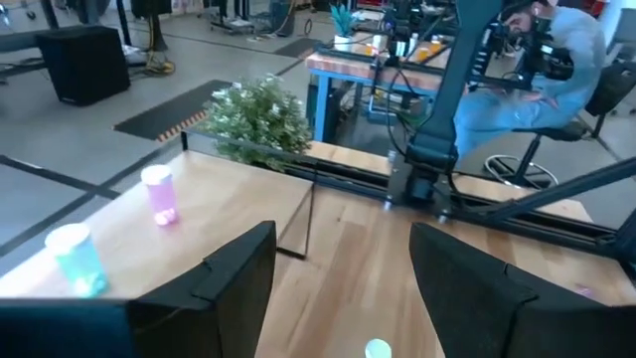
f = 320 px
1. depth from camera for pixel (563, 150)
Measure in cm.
About 264.0cm.
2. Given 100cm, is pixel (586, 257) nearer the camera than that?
yes
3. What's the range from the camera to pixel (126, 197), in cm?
It's 37.5cm away.
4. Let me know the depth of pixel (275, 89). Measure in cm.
Looks like 55.2cm.
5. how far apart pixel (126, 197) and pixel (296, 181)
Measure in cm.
approx 20.5cm
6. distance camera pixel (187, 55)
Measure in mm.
Roughly 4329mm.
